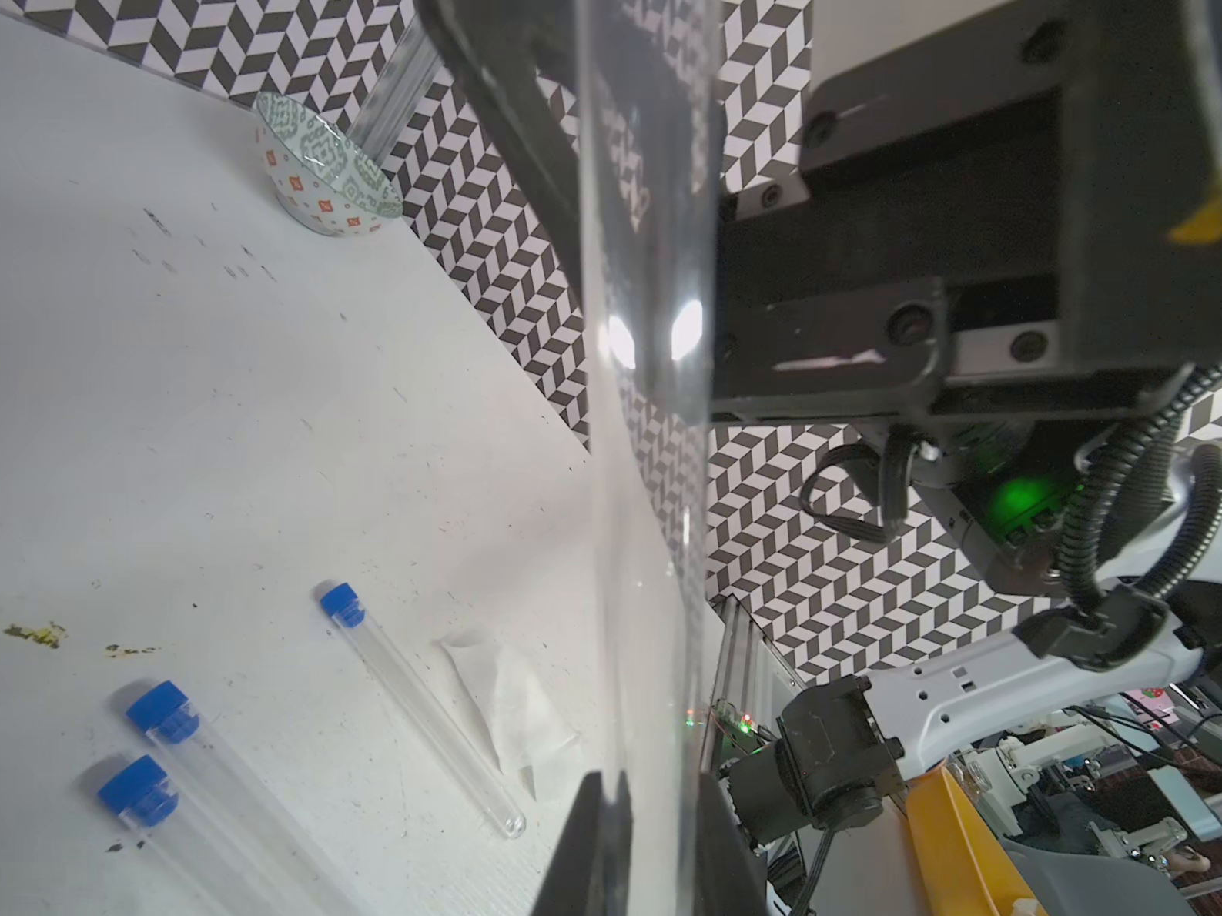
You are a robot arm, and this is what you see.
Tell me which is wider in reality: the blue cap @ (141, 790) or the white tissue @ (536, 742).
=> The white tissue.
Along the horizontal axis of the image, is the blue cap @ (141, 790) left or right of the white tissue?
=> Left.
Which is true of the blue cap @ (141, 790) compared with the white tissue: it is farther from the camera, or it is closer to the camera?
=> Closer.
